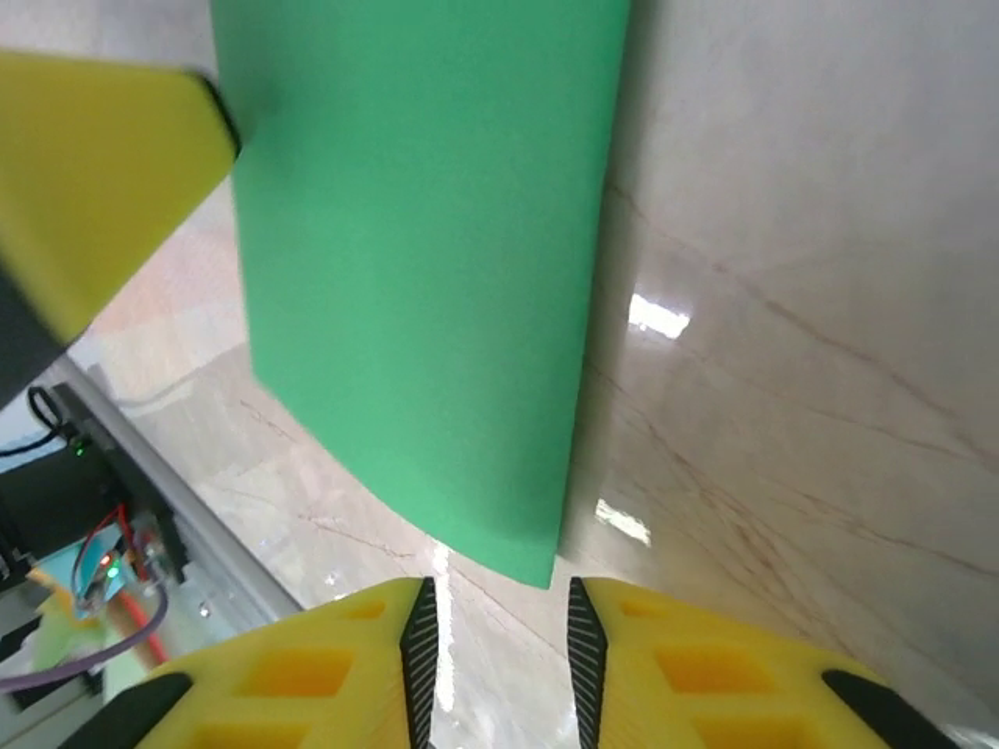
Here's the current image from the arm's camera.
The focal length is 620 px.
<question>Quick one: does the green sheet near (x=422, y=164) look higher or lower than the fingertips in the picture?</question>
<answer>higher</answer>
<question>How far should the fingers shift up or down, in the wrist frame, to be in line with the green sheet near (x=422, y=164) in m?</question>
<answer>0.060 up</answer>
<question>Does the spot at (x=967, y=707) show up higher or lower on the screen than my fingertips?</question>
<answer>lower</answer>
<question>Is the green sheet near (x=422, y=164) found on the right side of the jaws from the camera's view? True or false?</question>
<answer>false</answer>
